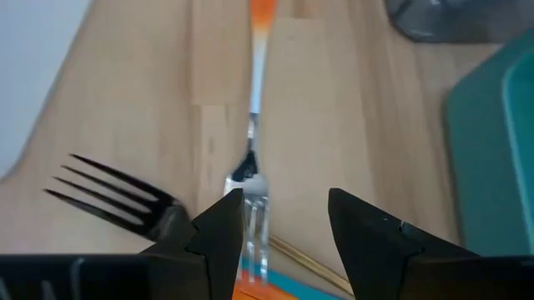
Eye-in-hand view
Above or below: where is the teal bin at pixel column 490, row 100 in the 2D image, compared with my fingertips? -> Above
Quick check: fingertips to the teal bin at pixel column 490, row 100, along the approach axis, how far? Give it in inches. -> 2.1 inches
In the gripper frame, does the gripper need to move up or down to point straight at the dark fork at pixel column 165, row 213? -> Down
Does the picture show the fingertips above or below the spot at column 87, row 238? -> Above
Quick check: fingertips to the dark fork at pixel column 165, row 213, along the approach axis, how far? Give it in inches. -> 1.1 inches
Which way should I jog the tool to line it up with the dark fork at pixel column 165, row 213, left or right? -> Left
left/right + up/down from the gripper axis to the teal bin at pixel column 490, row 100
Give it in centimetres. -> 11.4 centimetres to the right / 3.0 centimetres up
